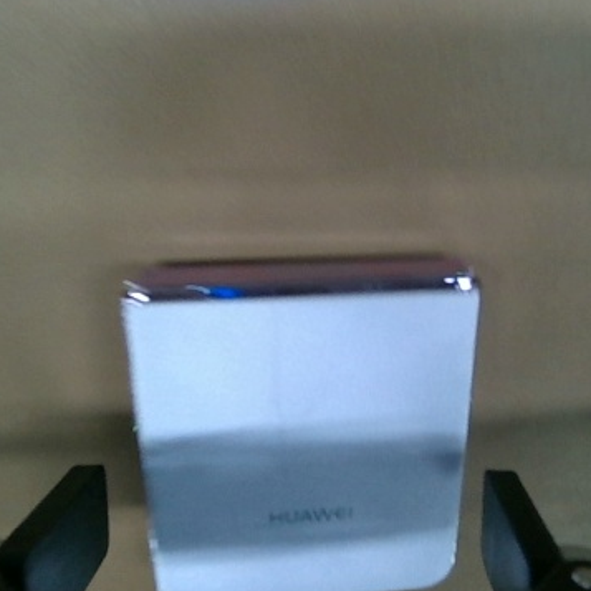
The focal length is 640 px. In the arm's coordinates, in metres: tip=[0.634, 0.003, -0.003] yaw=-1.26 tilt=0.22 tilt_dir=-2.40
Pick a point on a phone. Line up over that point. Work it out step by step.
Phone: at (300, 424)
Where the gripper would land: (301, 485)
Gap right in the image ≈ 0.000 m
Gap up in the image ≈ 0.024 m
Image right, in the arm's axes = (cos(yaw), sin(yaw)) = (cos(-1.26), sin(-1.26)) = (0.306, -0.952)
Image up, in the arm's axes = (-sin(yaw), cos(yaw)) = (0.952, 0.306)
Move = gap right · image right + gap up · image up = 0.000 · (0.306, -0.952) + 0.024 · (0.952, 0.306) = (0.023, 0.007) m
Goal = tip + move = (0.634, 0.003) + (0.023, 0.007) = (0.657, 0.010) m
Distance to move = √(0.023² + 0.007²) = 0.024 m
Lined up before moving (within 0.02 m)? 0.024 ≥ 0.02, so no
